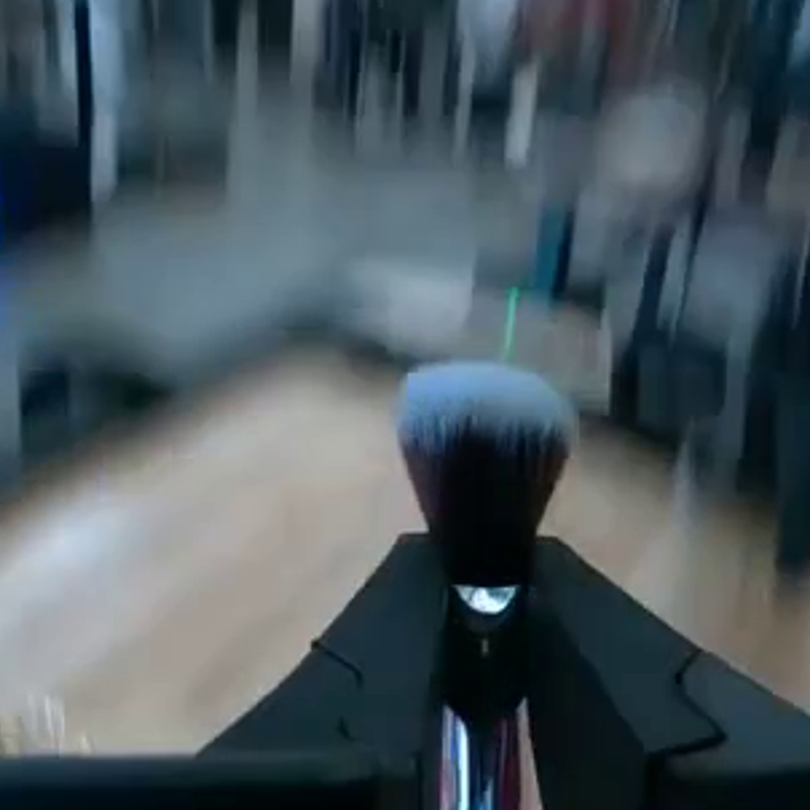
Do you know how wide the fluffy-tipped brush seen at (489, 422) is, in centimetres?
1.5 centimeters

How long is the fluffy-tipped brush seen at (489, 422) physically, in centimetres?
2.4 centimeters

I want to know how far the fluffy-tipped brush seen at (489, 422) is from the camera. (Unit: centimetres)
8.7 centimeters

